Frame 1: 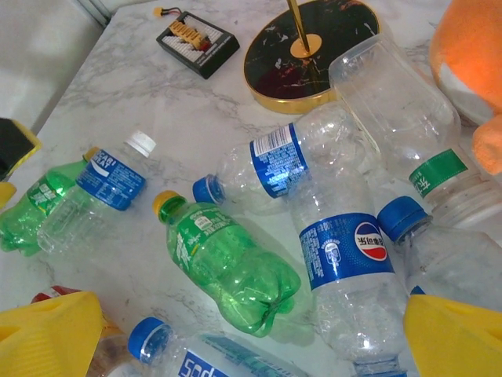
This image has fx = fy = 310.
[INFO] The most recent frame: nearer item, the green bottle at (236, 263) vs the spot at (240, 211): green bottle at (236, 263)
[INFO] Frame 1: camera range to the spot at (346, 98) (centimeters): 25.6
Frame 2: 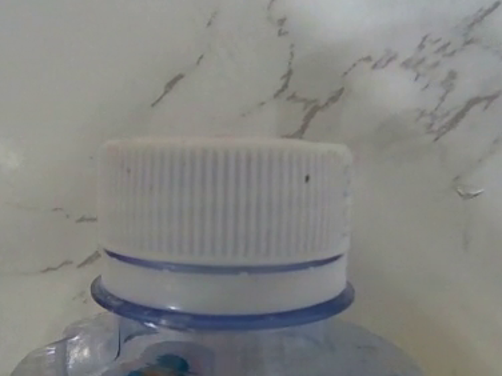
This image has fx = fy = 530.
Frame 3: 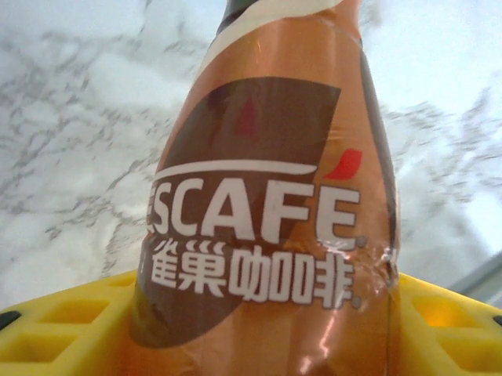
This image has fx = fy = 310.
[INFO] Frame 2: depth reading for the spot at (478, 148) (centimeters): 9.1
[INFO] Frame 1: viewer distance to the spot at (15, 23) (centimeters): 55.6
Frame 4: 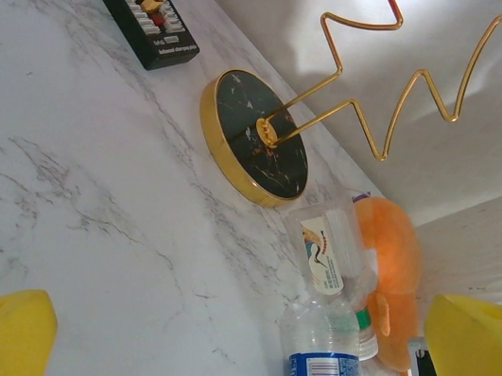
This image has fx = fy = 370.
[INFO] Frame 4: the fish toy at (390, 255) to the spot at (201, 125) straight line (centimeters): 24.0
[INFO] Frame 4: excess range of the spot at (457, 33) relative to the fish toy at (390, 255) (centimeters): 7.0
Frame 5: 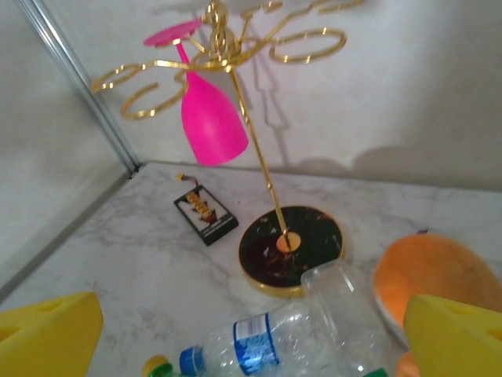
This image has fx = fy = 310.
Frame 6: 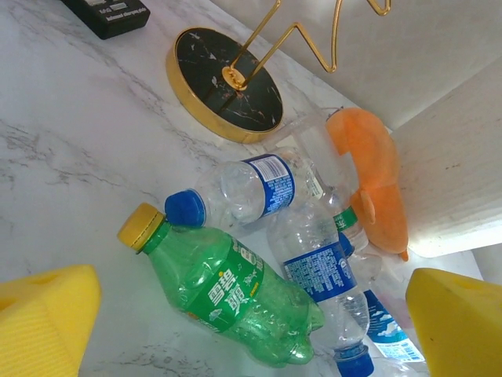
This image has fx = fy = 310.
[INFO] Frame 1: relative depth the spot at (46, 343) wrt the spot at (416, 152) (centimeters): -15.0
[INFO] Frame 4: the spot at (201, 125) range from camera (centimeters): 35.0
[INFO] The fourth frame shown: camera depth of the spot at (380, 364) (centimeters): 44.6
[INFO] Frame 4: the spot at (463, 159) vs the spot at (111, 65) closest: spot at (111, 65)
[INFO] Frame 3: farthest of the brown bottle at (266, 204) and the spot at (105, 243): spot at (105, 243)
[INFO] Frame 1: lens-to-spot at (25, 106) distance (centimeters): 59.0
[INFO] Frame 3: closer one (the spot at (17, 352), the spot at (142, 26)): spot at (17, 352)
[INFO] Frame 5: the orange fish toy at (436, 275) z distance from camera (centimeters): 28.0
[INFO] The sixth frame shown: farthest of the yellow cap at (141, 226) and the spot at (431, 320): yellow cap at (141, 226)
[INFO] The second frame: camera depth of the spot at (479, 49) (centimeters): 9.0
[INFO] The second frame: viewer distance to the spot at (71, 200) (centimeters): 11.0
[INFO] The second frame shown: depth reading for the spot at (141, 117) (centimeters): 10.5
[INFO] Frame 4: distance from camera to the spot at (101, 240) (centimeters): 22.9
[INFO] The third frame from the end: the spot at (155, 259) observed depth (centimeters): 25.5
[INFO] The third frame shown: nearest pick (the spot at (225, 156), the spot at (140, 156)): spot at (225, 156)
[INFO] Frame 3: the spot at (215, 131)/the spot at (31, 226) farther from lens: spot at (31, 226)
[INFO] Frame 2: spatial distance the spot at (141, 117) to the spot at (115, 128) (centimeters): 0.6
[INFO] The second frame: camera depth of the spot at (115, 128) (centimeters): 10.6
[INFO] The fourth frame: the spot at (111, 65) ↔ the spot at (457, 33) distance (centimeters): 41.6
